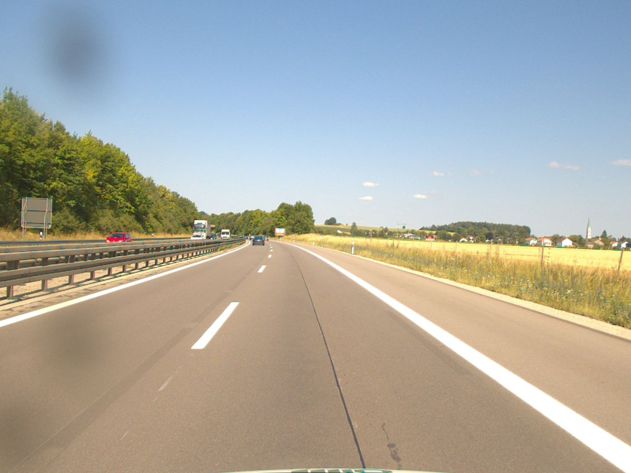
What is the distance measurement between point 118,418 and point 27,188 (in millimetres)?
69892

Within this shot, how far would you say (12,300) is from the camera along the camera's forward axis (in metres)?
13.8

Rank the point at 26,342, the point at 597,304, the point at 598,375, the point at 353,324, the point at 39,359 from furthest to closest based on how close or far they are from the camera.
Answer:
the point at 597,304 → the point at 353,324 → the point at 26,342 → the point at 39,359 → the point at 598,375

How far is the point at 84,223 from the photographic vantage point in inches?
3061

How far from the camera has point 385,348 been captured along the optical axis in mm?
8617

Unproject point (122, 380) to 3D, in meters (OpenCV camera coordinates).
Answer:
(-2.02, 1.44, 6.62)

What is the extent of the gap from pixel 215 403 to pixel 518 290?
548 inches

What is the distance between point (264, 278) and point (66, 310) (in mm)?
9837

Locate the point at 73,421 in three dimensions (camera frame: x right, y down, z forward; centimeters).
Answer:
(-199, 144, 521)

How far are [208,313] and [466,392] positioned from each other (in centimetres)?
693

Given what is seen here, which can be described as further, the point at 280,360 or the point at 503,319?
the point at 503,319

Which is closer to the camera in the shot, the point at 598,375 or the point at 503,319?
the point at 598,375

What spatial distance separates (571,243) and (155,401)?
62.7 ft

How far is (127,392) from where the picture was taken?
611 centimetres

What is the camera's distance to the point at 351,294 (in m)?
16.3

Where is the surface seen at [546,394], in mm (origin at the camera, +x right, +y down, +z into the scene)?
(2231, 1460, 6200)

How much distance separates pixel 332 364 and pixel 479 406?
216 cm

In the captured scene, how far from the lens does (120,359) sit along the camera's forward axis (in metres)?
7.65

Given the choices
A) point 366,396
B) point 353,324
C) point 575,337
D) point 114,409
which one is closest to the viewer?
point 114,409

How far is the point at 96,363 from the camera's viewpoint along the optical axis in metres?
7.46

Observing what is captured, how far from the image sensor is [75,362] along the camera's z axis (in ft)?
24.6

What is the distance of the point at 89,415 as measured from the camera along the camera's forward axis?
5431mm

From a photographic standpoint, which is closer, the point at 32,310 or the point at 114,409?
the point at 114,409
